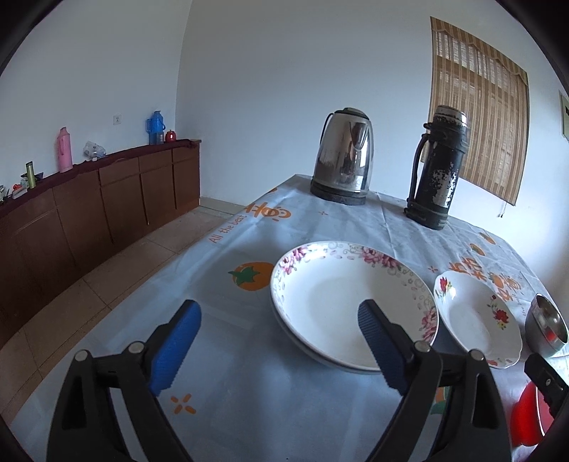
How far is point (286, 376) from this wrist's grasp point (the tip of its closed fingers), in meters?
0.074

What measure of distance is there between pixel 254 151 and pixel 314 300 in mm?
1976

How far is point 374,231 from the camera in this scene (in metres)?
0.401

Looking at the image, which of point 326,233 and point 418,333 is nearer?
point 418,333

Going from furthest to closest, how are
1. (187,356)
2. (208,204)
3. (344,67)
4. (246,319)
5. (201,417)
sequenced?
(208,204) > (344,67) > (246,319) > (187,356) > (201,417)

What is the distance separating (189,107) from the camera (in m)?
1.944

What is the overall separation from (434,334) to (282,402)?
139 millimetres

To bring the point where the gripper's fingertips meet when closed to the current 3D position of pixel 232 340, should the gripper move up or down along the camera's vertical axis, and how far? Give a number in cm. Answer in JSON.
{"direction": "down", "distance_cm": 5.0}

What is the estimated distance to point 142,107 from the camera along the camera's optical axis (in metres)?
1.594

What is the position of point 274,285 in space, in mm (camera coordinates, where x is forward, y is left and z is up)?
(185, 4, -37)

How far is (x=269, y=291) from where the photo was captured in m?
0.233

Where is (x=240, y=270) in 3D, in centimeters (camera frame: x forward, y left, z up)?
(25.9, 4.5, -3.4)

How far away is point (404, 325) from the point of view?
0.189m

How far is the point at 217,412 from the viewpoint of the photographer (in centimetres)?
11.5

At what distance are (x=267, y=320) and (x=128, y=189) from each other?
5.981 feet

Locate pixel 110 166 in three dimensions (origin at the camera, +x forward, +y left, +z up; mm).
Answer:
(1201, 1260, 580)

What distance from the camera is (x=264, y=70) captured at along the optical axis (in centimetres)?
151.0

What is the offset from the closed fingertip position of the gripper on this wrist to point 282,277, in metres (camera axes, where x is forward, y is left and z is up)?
(0.080, -0.004, 0.002)

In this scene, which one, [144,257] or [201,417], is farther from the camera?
[144,257]

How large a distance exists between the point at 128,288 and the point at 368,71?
8.014ft

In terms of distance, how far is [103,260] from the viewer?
1365 mm

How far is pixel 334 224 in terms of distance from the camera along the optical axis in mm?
408

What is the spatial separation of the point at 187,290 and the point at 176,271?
3.7 cm

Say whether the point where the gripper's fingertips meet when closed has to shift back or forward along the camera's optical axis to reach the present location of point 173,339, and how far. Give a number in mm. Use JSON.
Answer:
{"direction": "back", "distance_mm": 55}

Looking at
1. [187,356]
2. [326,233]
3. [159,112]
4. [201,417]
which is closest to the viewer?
[201,417]

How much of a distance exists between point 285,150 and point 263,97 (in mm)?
554

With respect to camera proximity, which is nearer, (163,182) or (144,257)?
(144,257)
